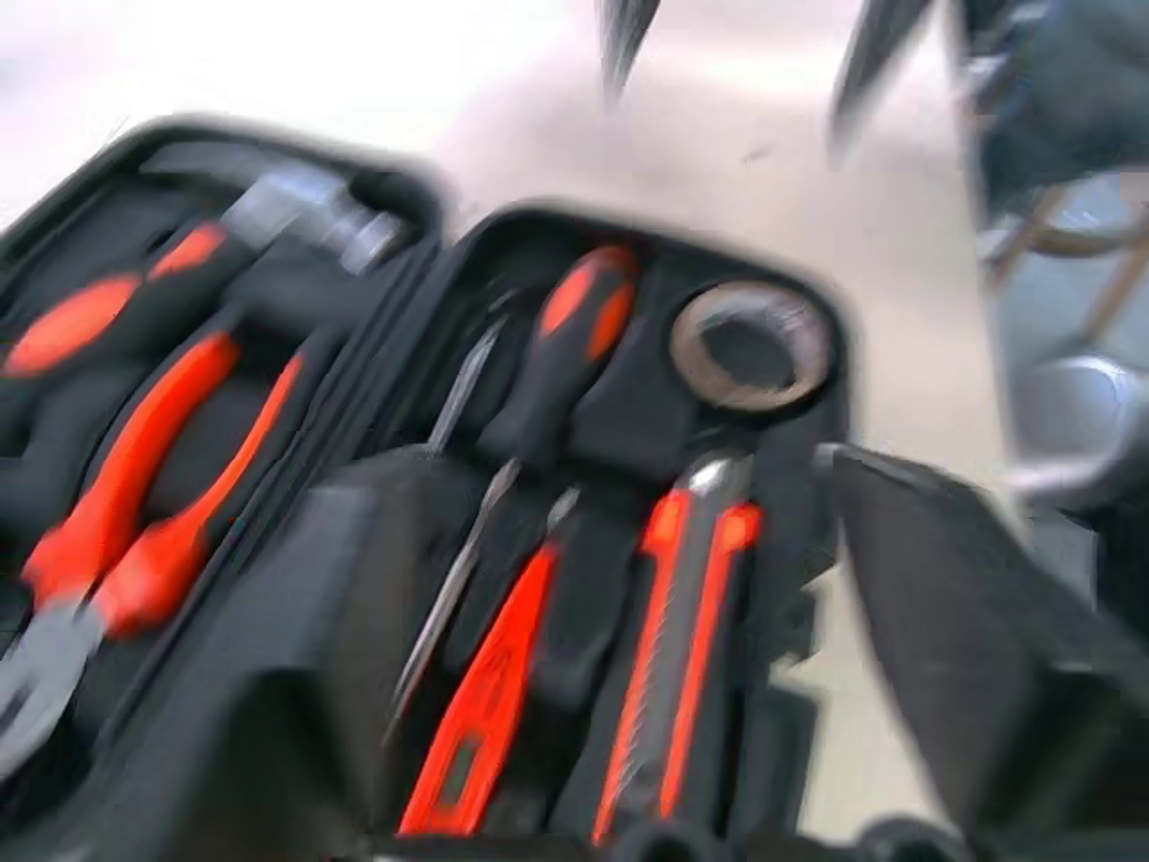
teleop here, will the screwdriver handle at <584, 318> fit between the pads at 1.4 in open? (yes/no)
Yes

Tell me how far into the scene the screwdriver handle at <584, 318> sits, measured from the camera. A rough figure will do.
Roughly 9 in from the viewpoint.

